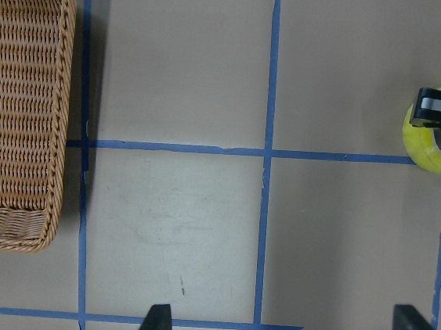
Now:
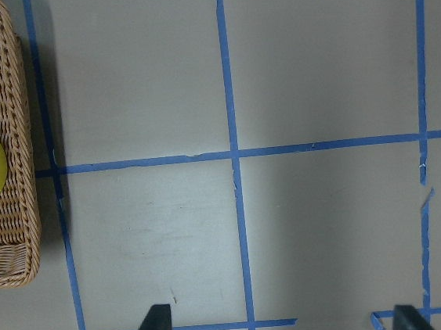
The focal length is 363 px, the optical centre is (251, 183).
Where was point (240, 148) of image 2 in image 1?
[273, 148]
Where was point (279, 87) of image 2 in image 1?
[321, 94]
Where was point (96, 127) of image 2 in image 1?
[135, 105]
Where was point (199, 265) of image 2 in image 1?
[214, 259]
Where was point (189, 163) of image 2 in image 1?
[221, 155]
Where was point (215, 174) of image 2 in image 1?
[244, 170]
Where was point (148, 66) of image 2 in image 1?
[197, 54]
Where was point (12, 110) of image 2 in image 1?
[61, 73]
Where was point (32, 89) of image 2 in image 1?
[77, 58]
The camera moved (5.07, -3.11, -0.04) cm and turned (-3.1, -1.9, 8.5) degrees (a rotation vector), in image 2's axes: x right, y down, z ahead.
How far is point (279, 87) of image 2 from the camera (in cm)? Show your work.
Same point in image 1: (321, 94)
Lens distortion: small
Corrected for the turn = (321, 94) rotated by (3.1, 1.9, -8.5) degrees = (319, 62)
Parallax in x = 319 - 279 = 40 px
Pixels from centre = 319 - 251 = 68 px
Depth = (focal length * move right - pixels from centre * move ahead) / parallax = (363 * 5.07 - 68 * (-0.04)) / 40 = (1840.41 - (-2.72)) / 40 = 1843.13 / 40 = 46.1 cm
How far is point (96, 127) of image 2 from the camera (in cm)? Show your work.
Same point in image 1: (135, 105)
Lens distortion: small
Corrected for the turn = (135, 105) rotated by (3.1, 1.9, -8.5) degrees = (135, 102)
Parallax in x = 135 - 96 = 39 px
Pixels from centre = 135 - 251 = -116 px
Depth = (focal length * move right - pixels from centre * move ahead) / parallax = (363 * 5.07 - (-116) * (-0.04)) / 39 = (1840.41 - 4.64) / 39 = 1835.77 / 39 = 47.1 cm
